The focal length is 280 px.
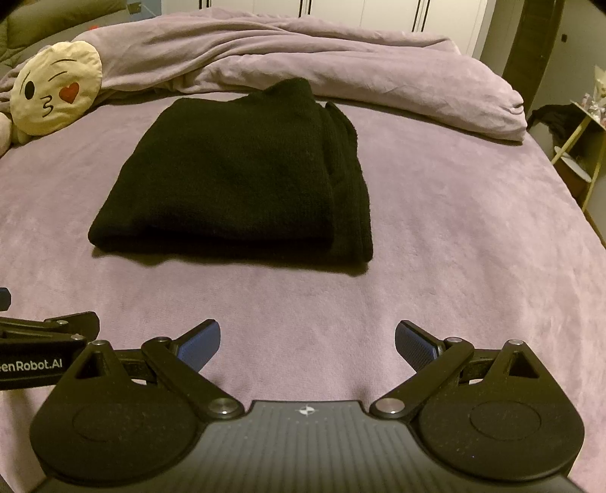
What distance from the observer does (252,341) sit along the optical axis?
7.93 inches

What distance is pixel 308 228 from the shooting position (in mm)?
227

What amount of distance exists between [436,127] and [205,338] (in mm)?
587

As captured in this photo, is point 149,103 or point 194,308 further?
point 149,103

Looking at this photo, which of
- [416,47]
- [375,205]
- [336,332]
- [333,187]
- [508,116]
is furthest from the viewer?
[416,47]

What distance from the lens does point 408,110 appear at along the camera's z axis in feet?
1.706

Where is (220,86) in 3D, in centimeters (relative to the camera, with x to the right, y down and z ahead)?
(-19.8, -38.9, 54.7)

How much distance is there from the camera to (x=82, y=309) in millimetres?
198

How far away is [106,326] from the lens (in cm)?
19.2

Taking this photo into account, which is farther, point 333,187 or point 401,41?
point 401,41

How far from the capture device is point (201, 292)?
22.3 cm

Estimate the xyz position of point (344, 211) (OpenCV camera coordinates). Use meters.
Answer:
(0.033, -0.036, 0.234)

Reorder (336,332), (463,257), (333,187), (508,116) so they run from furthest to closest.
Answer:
(508,116) → (463,257) → (333,187) → (336,332)

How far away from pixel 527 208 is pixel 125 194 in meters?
0.558

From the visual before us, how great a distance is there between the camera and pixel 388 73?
1.580 feet

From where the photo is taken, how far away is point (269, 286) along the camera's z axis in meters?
0.234

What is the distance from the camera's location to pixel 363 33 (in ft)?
2.149

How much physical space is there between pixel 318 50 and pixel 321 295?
0.634 m

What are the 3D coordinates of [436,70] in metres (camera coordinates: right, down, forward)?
(0.291, -0.410, 0.479)

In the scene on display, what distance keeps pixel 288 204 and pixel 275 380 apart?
136 mm

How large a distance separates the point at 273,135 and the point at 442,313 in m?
0.239

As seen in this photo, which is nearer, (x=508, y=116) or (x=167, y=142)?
(x=167, y=142)

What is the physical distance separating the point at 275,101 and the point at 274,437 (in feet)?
1.287
